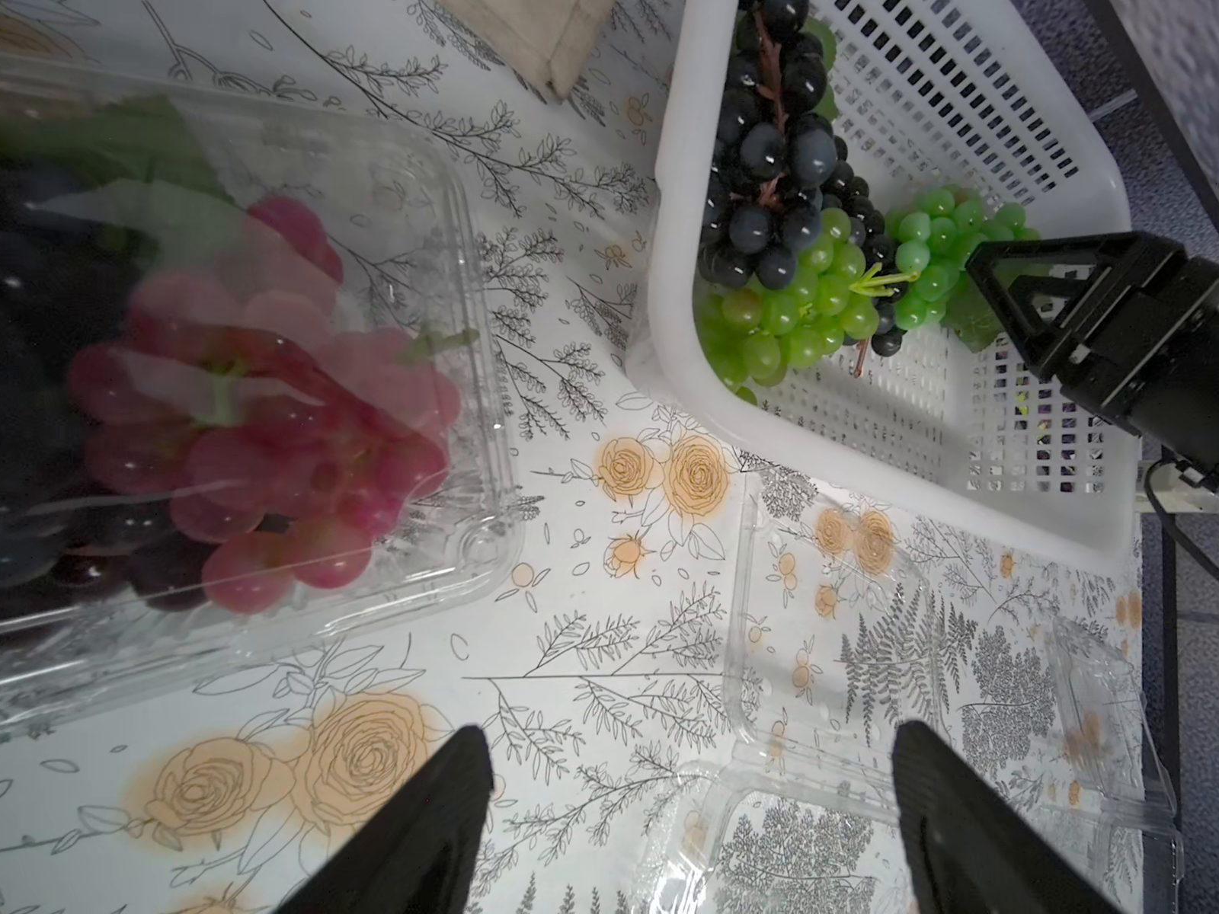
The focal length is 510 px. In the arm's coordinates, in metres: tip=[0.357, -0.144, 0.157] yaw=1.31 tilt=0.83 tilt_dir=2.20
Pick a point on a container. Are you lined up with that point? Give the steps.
Container: at (232, 372)
Spot straight below the gripper: (491, 631)
Offset right in the image ≈ -0.078 m
Offset up in the image ≈ 0.070 m
Image right, in the arm's axes = (cos(yaw), sin(yaw)) = (cos(1.31), sin(1.31)) = (0.258, 0.966)
Image up, in the arm's axes = (-sin(yaw), cos(yaw)) = (-0.966, 0.258)
Move = offset right × image right + offset up × image up = -0.078 × (0.258, 0.966) + 0.070 × (-0.966, 0.258) = (-0.088, -0.057) m
New position = tip + move = (0.357, -0.144) + (-0.088, -0.057) = (0.269, -0.201) m
Distance to move = √((-0.088)² + (-0.057)²) = 0.105 m
Lined up (within 0.02 m)? 0.105 ≥ 0.02, so no
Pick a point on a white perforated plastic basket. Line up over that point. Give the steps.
White perforated plastic basket: at (944, 433)
Spot straight below the gripper: (491, 631)
Offset right in the image ≈ 0.315 m
Offset up in the image ≈ 0.106 m
Image right, in the arm's axes = (cos(yaw), sin(yaw)) = (cos(1.31), sin(1.31)) = (0.258, 0.966)
Image up, in the arm's axes = (-sin(yaw), cos(yaw)) = (-0.966, 0.258)
Move = offset right × image right + offset up × image up = 0.315 × (0.258, 0.966) + 0.106 × (-0.966, 0.258) = (-0.021, 0.332) m
New position = tip + move = (0.357, -0.144) + (-0.021, 0.332) = (0.336, 0.188) m
Distance to move = √((-0.021)² + 0.332²) = 0.333 m
Lined up before moving (within 0.02 m)? 0.333 ≥ 0.02, so no
